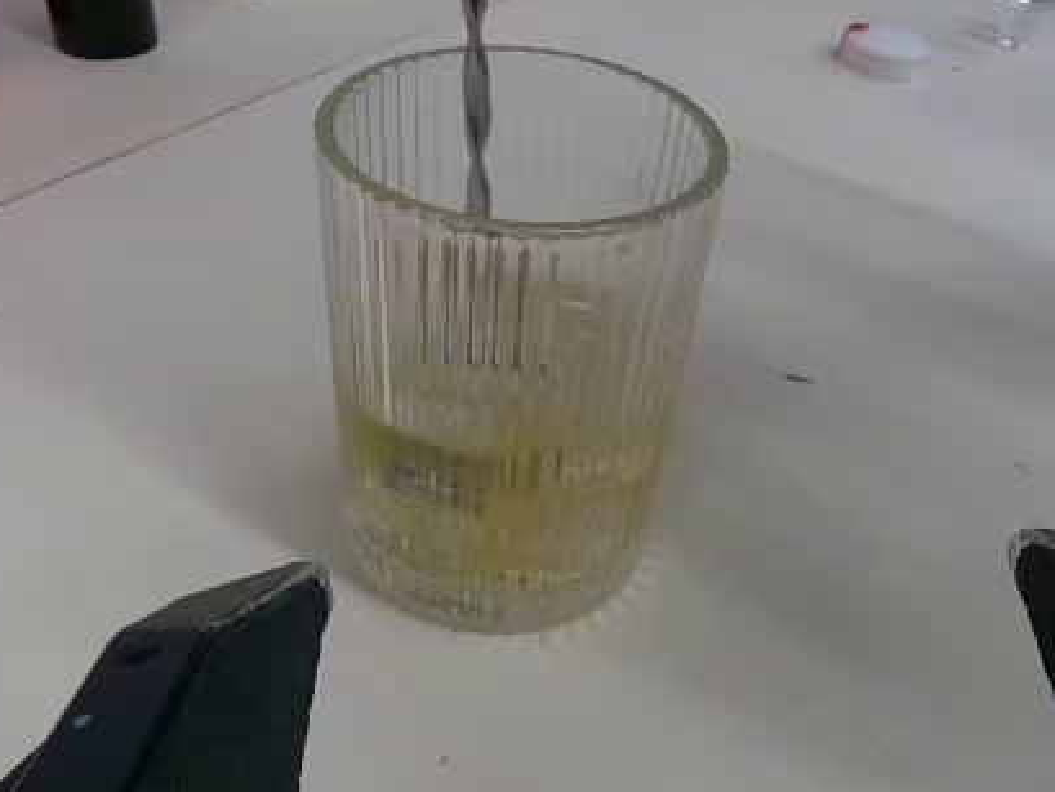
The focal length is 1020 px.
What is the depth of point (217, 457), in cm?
23.9
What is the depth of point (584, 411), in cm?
17.2
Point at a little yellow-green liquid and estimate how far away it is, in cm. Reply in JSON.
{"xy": [501, 455], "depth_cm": 17.9}
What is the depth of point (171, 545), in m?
0.219
